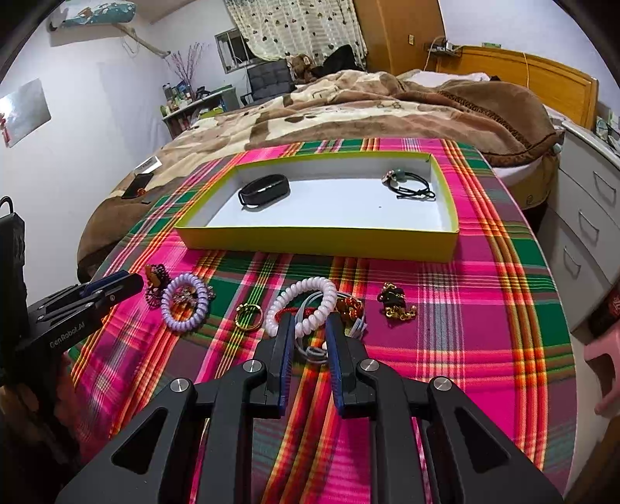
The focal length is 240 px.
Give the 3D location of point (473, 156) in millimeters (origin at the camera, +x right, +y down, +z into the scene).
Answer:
(266, -166, 291)

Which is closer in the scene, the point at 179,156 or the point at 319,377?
the point at 319,377

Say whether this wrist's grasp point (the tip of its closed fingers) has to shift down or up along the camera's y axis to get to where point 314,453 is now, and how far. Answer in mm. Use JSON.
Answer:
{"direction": "down", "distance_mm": 73}

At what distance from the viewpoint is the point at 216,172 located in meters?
0.432

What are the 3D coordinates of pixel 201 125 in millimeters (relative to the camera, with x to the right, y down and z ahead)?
(-681, -856, 1233)

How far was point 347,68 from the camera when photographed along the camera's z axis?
1.846m

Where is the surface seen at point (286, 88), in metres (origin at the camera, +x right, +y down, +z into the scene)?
(-0.216, -1.737, 1.954)

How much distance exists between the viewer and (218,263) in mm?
233

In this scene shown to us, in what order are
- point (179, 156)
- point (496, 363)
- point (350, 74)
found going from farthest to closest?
point (350, 74)
point (179, 156)
point (496, 363)

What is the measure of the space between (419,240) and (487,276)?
0.225 feet

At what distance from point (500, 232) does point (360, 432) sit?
21.6 cm

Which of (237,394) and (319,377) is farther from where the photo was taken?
(319,377)

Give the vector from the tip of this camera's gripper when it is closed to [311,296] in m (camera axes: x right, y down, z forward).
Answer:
(0.001, -0.011, 0.036)

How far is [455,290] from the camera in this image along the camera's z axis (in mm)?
154

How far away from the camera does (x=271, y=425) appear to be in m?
0.118

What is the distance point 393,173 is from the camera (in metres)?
0.266

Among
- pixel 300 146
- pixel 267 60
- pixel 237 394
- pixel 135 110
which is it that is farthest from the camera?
pixel 267 60

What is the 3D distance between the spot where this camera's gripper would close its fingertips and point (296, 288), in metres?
0.054

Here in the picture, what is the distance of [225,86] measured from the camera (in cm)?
202.2

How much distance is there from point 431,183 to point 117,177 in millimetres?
2100

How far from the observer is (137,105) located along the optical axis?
1.465 m

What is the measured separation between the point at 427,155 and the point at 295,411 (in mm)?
294

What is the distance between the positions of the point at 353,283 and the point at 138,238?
35.6cm

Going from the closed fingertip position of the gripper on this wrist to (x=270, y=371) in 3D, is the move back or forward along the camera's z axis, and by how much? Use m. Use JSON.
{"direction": "back", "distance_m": 0.054}

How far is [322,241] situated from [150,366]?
0.616 ft

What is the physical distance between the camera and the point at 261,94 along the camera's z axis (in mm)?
2021

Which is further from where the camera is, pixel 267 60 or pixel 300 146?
pixel 267 60
